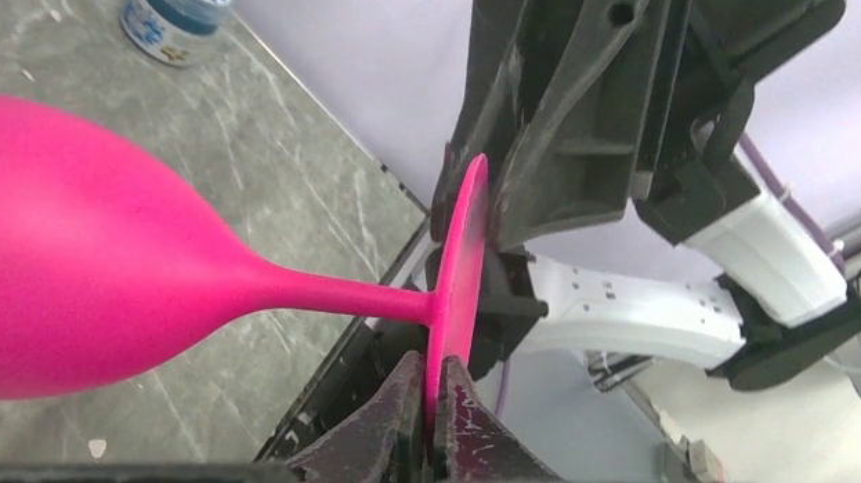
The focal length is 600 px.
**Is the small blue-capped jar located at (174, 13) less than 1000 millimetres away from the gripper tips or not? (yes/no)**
yes

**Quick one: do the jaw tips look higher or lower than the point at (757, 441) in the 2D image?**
higher

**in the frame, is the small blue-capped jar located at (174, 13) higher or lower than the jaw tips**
higher

